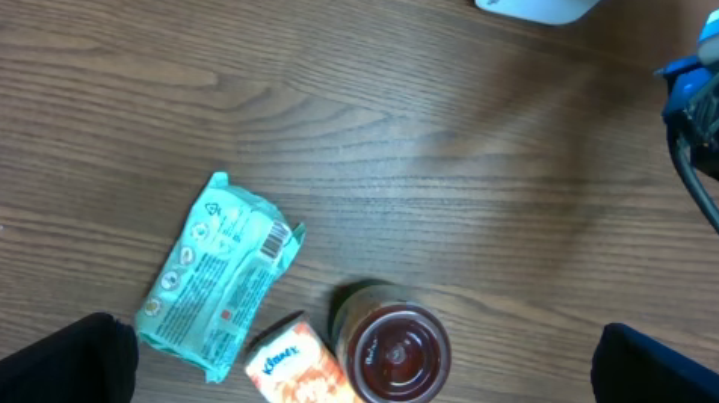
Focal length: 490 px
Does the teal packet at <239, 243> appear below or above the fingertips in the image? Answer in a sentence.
In the image, the teal packet at <239, 243> is above the fingertips.
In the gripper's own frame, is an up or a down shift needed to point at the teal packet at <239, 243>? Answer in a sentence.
In the gripper's frame, the vertical direction toward the teal packet at <239, 243> is down.
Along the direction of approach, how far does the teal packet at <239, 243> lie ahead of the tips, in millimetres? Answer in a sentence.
Counting only the direction the gripper points, the teal packet at <239, 243> is ahead of the jaw tips by 208 mm.
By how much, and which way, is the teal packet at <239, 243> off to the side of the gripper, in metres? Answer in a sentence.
For the fingers to line up with the teal packet at <239, 243>, the hand should shift 0.082 m left.
